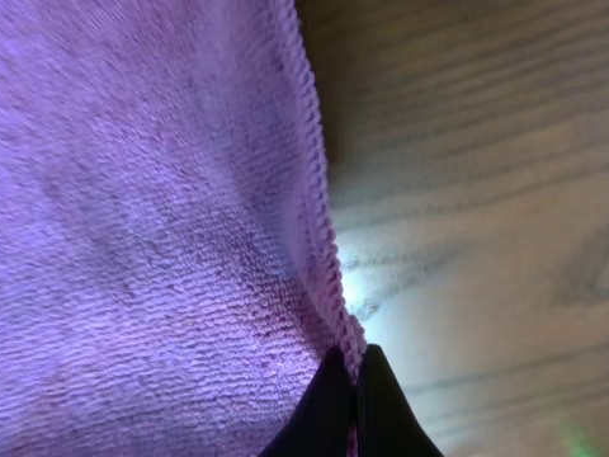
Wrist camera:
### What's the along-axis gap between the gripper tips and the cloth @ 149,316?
38 millimetres more.

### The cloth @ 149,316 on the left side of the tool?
yes

